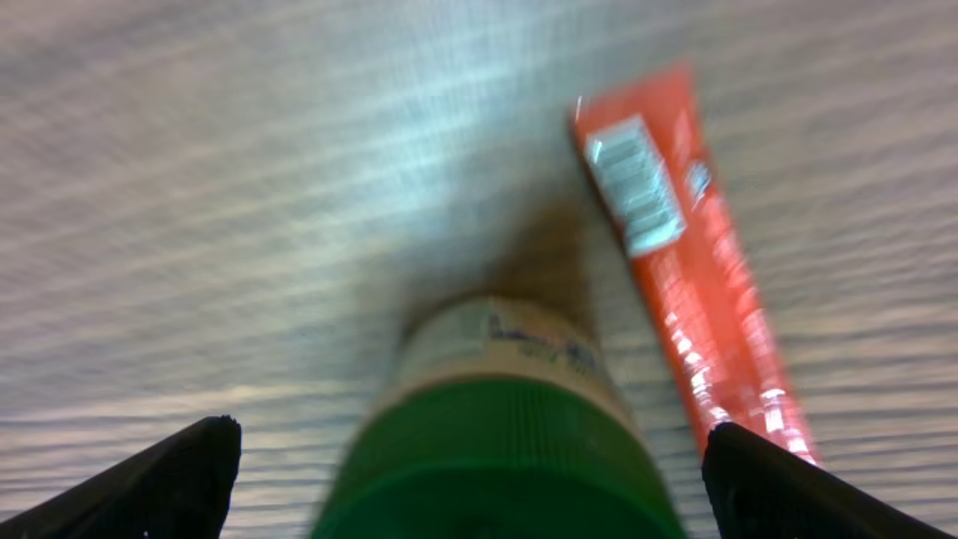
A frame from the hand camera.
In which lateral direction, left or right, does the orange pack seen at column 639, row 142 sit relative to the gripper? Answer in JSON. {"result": "right"}
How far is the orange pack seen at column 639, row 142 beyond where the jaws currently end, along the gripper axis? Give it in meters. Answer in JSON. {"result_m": 0.057}
